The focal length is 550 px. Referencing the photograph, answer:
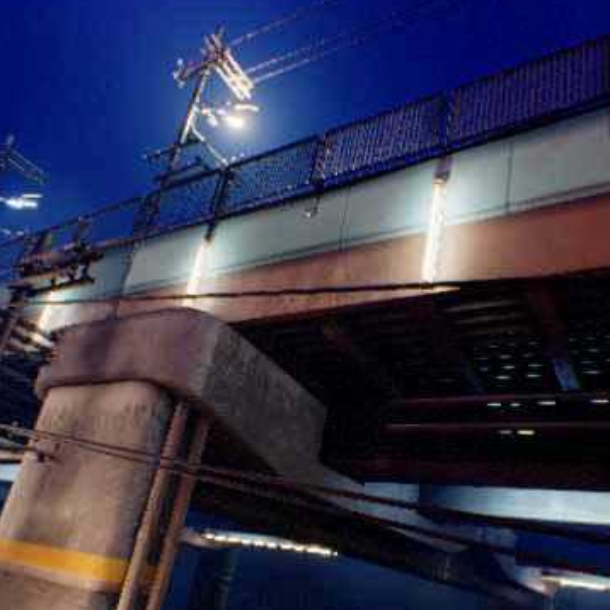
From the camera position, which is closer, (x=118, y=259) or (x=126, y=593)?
(x=126, y=593)

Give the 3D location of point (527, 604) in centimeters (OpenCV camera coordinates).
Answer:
(1302, 1746, 2871)

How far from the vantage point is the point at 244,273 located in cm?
1050

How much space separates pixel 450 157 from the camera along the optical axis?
886 centimetres

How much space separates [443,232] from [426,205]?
0.65 metres

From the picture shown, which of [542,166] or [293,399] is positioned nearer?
[542,166]

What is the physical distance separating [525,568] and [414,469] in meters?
18.1

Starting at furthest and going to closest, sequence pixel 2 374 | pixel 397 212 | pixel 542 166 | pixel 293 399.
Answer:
pixel 2 374
pixel 293 399
pixel 397 212
pixel 542 166

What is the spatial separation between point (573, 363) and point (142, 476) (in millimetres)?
7131

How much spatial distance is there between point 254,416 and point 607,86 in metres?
7.61

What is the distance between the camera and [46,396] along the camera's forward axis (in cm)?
1130

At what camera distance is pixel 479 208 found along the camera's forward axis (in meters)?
8.04

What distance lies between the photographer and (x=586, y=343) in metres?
8.44

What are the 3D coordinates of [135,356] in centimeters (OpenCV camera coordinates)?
(-288, 95, 964)

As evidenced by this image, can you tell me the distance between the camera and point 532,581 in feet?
81.6

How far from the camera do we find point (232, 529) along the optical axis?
3273 centimetres

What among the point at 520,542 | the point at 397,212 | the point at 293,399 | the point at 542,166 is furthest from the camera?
the point at 520,542

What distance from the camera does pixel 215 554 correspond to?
146 ft

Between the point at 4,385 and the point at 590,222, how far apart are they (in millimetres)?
16422

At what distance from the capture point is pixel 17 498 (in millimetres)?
9692

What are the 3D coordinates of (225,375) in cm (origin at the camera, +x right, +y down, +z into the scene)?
(-137, 129, 971)

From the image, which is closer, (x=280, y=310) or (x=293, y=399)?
(x=280, y=310)

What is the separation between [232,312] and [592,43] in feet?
23.0
